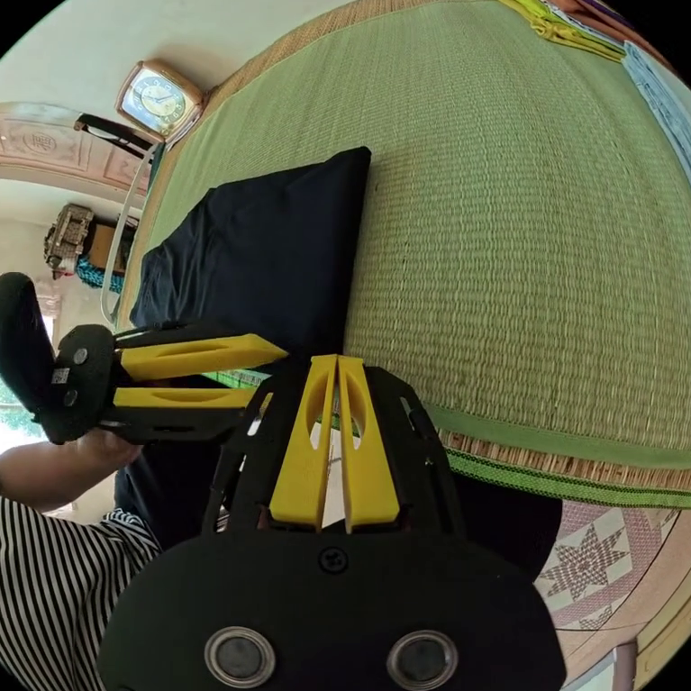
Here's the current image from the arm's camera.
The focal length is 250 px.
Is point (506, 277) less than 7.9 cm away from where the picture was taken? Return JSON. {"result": false}
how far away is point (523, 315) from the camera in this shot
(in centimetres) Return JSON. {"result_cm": 13.5}
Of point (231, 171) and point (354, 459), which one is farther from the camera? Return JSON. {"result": "point (231, 171)"}
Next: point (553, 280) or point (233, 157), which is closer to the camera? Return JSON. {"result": "point (553, 280)"}
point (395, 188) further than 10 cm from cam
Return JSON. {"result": true}
